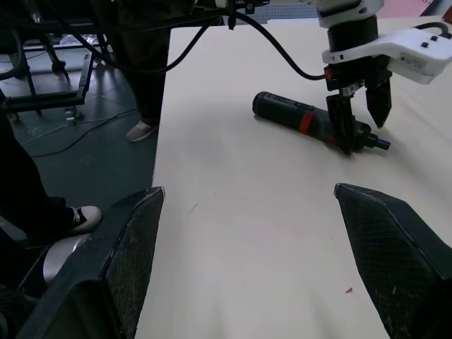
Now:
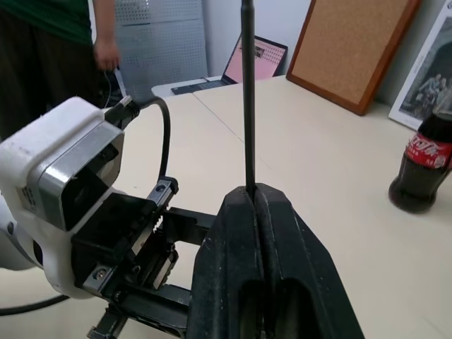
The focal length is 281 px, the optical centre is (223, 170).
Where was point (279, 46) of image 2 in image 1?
out of view
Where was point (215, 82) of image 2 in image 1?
hidden
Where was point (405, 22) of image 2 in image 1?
out of view
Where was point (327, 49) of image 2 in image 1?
out of view
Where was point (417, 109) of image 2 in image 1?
out of view
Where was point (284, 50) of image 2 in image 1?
out of view
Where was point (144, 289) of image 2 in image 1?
moved
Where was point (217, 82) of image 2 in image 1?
hidden
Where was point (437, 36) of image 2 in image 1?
out of view
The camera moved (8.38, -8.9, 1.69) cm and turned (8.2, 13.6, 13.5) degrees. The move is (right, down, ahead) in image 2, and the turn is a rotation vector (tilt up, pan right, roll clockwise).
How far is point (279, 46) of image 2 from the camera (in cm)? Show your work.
Match in image 1: out of view, so can't triangulate
Estimated depth ≈ 94.8 cm
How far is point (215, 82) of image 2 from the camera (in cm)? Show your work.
Match in image 1: hidden, so can't triangulate
Estimated depth ≈ 124.3 cm
